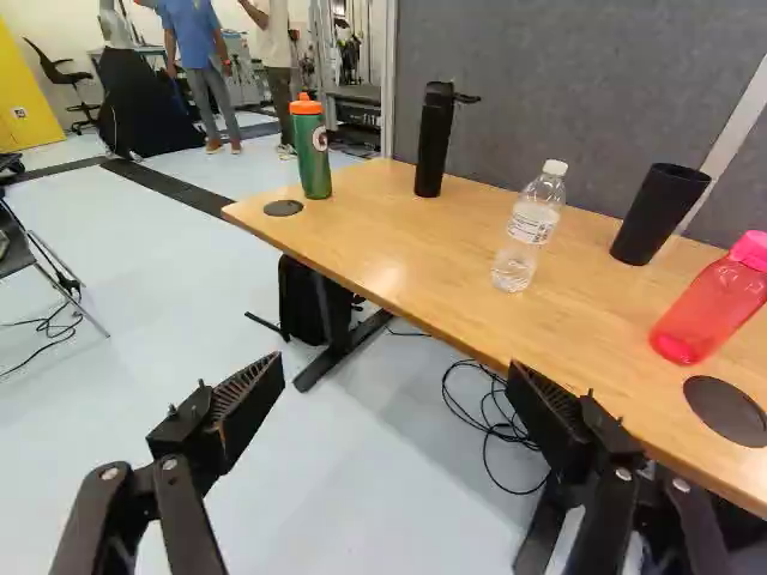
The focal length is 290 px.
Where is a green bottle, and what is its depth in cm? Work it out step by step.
Position in the image: (314, 170)
Endpoints: (294, 148), (326, 143)
Size in pixels = √((326 - 294)² + (148 - 143)²) = 32 px
Real size ≈ 7.2 cm
Depth = focal length × real size / size in pixels = 290 × 7.2 / 32 = 65.2 cm
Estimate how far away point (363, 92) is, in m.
3.052
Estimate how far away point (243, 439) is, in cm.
13.5
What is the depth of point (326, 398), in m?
1.035
